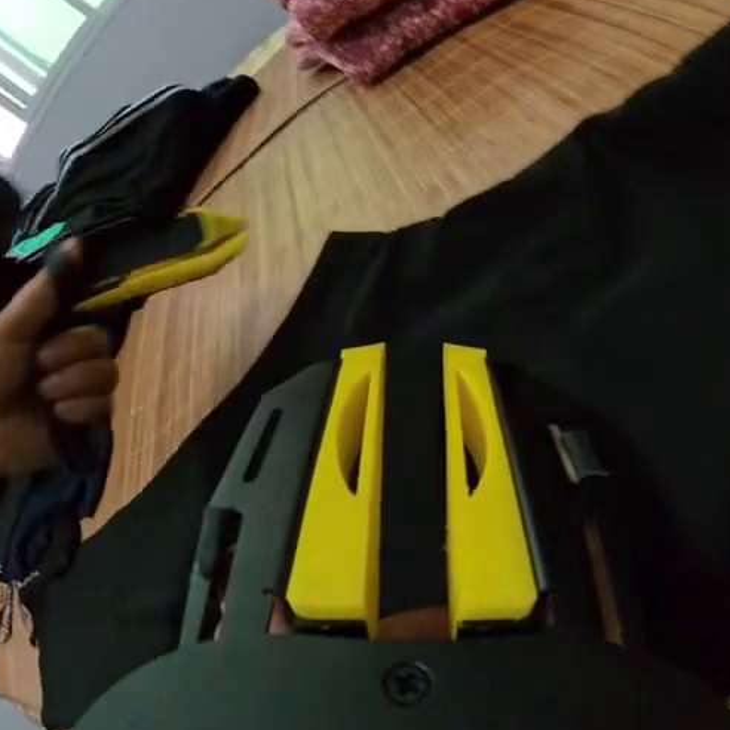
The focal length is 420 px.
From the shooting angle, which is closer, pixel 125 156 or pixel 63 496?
pixel 63 496

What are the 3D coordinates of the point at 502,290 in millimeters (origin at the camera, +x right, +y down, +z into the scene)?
(79, -43, 229)

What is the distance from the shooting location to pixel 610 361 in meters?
0.17

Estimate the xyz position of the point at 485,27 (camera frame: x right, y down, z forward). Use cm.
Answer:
(13.8, -42.1, 40.3)

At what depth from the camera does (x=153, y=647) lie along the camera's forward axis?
294 millimetres

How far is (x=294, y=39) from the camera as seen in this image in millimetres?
556

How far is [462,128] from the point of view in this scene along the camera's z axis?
34.1 cm

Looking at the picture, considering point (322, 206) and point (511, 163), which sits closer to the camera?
point (511, 163)

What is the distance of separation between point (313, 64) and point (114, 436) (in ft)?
2.18

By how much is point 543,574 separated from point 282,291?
37.0cm

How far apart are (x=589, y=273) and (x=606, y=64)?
0.795 ft

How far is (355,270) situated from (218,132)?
0.71 metres

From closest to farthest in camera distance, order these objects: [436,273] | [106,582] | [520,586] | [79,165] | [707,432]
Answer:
[520,586], [707,432], [436,273], [106,582], [79,165]

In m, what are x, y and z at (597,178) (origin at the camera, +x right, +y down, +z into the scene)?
(0.138, -0.114, 0.212)

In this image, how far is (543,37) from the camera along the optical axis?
1.091 feet

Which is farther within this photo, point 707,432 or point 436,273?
point 436,273

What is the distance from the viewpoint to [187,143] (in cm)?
74.7

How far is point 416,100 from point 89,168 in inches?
27.71

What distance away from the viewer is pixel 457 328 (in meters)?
0.24

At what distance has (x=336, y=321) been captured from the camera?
307 mm

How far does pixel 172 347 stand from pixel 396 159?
352mm

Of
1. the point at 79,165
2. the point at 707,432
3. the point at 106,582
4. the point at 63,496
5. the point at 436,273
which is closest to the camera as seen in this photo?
the point at 707,432

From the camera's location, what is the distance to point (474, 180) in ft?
0.99
